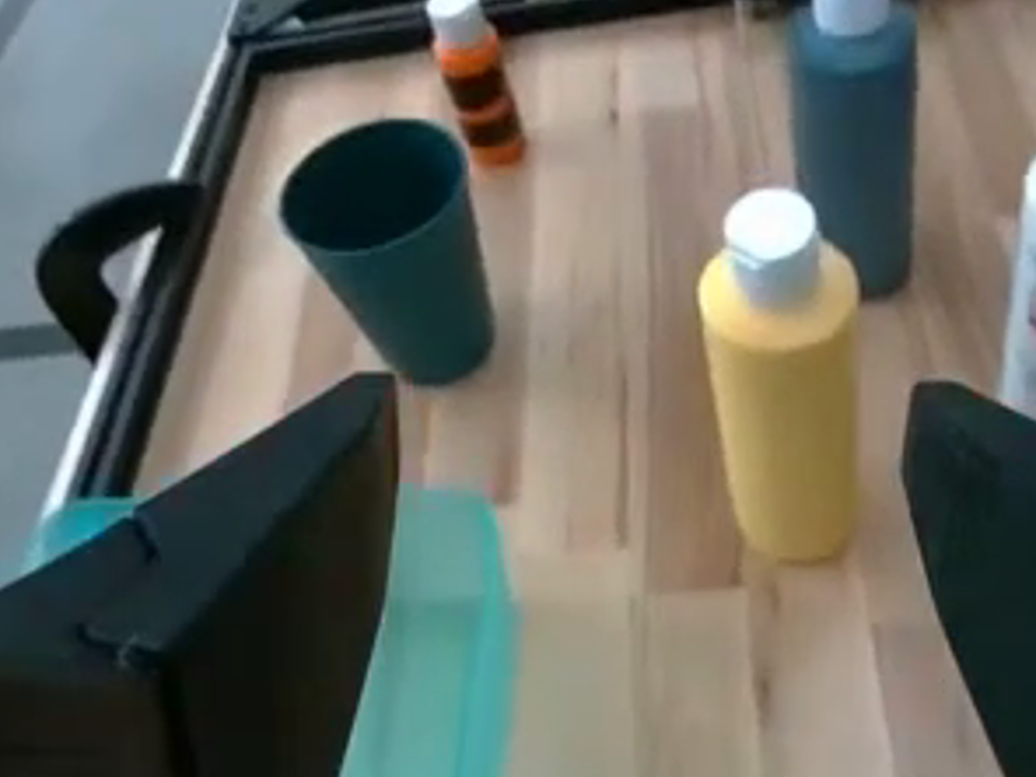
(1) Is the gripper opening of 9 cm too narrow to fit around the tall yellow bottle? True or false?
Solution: false
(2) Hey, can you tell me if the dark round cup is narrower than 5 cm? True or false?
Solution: false
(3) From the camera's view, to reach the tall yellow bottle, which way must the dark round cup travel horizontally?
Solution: right
